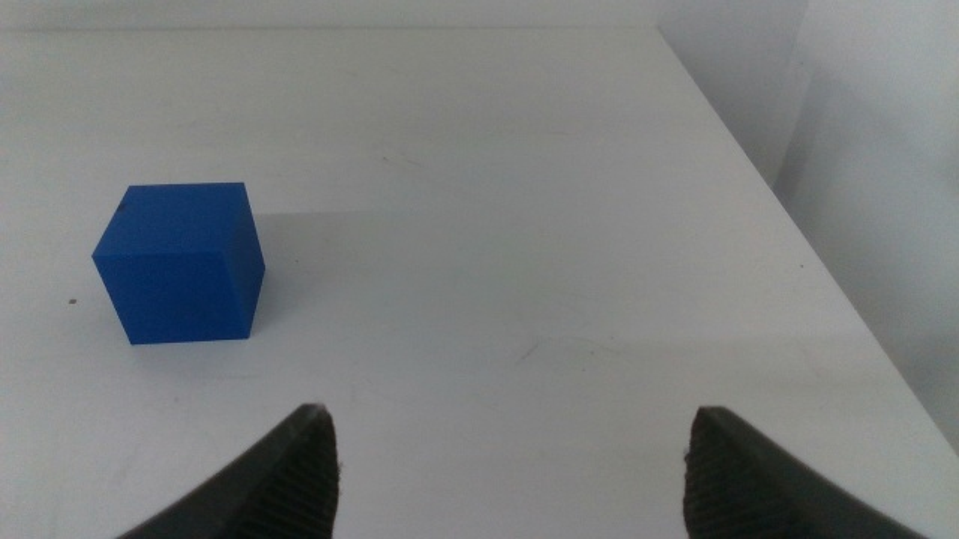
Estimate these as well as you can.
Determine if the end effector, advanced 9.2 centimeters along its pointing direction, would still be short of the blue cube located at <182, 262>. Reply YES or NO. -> YES.
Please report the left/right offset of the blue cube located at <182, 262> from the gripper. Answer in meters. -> 0.127 left
